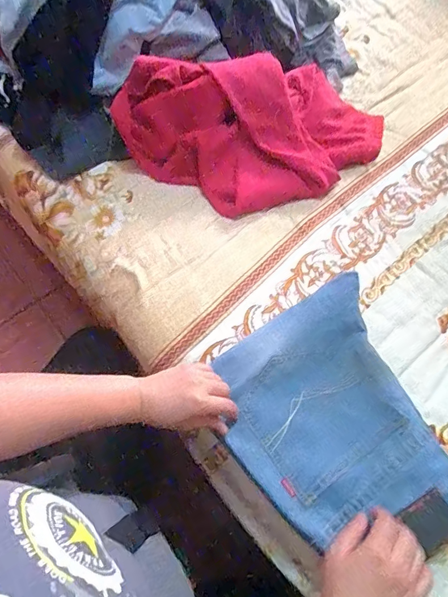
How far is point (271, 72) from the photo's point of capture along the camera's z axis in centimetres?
67.7

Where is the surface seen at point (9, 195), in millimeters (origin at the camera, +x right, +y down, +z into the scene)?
(-386, -187, 751)

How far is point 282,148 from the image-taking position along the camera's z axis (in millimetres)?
671

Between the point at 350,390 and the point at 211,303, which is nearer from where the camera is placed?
the point at 350,390

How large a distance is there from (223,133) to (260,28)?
0.794 ft

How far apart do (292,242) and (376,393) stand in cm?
25.6

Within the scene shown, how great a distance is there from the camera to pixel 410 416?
50.8 centimetres

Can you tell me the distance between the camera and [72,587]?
23.8 centimetres

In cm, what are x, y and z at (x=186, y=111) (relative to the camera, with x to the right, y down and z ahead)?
(-5.9, -29.0, 64.6)

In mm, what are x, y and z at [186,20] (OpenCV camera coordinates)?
(-59, -438, 654)

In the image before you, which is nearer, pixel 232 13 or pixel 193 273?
pixel 193 273

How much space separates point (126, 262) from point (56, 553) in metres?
0.429

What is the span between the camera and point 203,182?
0.672 m

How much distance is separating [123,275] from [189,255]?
0.102 metres

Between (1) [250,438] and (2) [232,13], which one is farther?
(2) [232,13]

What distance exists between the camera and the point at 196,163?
672 mm

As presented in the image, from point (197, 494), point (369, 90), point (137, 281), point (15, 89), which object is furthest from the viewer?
point (369, 90)

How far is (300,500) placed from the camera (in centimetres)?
48.6

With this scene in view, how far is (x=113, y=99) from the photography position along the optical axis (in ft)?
2.199

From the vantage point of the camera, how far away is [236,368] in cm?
54.7

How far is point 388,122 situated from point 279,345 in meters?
0.492

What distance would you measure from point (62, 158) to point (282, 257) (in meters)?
0.393

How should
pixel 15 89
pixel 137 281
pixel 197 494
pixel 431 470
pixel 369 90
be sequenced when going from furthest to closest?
pixel 369 90
pixel 15 89
pixel 137 281
pixel 197 494
pixel 431 470
